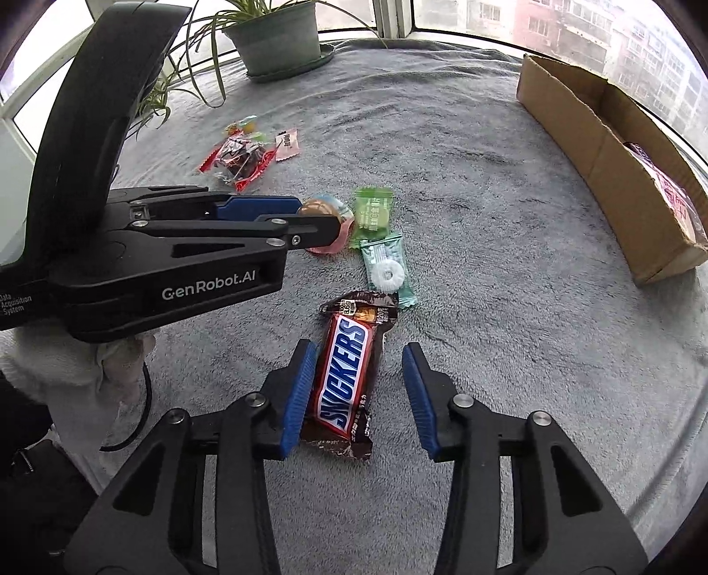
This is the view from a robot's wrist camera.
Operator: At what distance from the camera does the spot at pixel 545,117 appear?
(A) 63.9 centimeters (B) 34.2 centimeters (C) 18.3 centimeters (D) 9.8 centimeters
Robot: C
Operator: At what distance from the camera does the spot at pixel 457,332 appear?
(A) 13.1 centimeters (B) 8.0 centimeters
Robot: A
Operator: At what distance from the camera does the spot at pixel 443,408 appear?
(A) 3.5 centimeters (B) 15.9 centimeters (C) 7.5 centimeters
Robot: C
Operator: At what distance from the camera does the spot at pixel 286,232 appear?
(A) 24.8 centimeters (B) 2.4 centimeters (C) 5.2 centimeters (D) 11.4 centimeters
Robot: D
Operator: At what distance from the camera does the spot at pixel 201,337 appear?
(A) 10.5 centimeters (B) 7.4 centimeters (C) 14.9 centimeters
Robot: C
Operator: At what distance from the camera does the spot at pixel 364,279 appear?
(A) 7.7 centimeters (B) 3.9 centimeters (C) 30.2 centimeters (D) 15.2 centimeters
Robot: D
